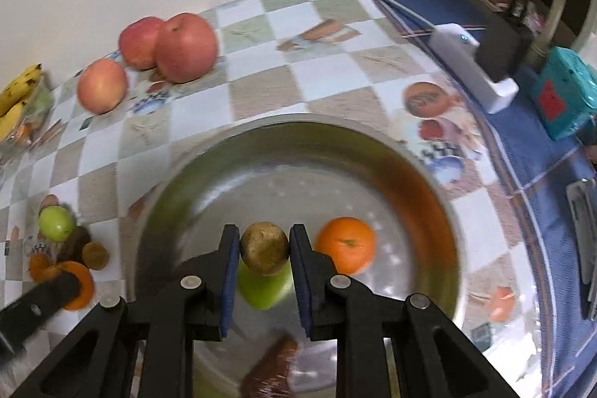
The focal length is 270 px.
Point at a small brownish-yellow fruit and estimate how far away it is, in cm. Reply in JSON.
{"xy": [264, 248], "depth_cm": 11.4}
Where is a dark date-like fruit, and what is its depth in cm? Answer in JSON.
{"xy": [269, 370], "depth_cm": 12.4}
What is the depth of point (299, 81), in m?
0.238
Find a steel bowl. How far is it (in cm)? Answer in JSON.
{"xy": [413, 170], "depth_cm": 15.5}
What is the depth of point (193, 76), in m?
0.272
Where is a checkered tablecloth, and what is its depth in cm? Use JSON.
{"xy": [262, 83], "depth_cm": 24.9}
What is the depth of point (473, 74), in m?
0.192
